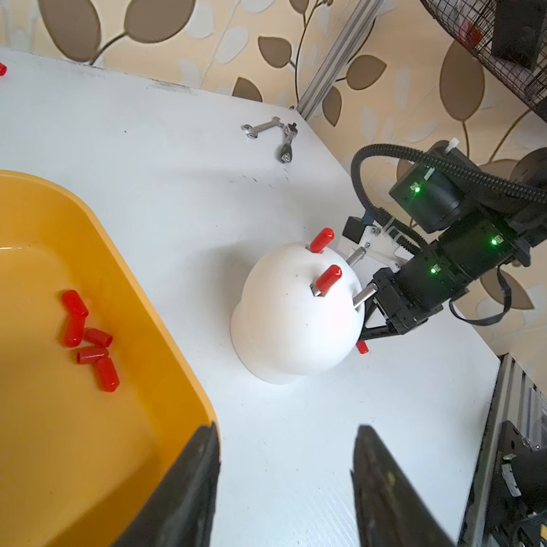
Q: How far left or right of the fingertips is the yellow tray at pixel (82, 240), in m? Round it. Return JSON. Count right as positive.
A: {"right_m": -0.16}
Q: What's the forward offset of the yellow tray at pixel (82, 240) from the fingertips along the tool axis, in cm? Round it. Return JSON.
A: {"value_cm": 16}
